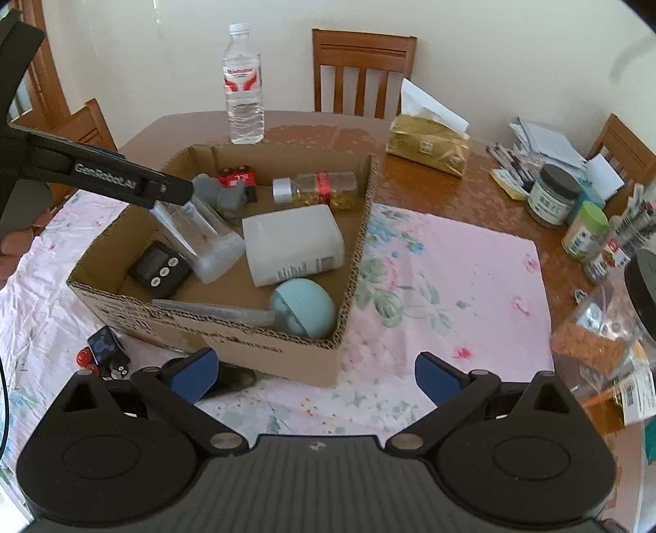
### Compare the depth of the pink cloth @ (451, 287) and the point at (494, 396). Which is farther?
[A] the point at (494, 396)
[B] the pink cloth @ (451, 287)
[B]

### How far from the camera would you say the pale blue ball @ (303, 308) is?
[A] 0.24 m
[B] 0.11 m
[A]

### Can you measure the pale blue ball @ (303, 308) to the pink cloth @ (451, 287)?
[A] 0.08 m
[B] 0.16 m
[B]

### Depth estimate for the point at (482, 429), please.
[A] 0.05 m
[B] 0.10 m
[A]

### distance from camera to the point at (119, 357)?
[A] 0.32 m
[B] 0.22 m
[B]

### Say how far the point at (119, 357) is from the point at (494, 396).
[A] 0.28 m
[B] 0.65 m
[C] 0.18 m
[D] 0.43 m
[A]

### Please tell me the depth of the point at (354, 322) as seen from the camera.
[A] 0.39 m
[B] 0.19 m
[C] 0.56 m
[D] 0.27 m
[D]

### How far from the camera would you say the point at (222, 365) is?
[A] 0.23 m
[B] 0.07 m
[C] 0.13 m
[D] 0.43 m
[A]

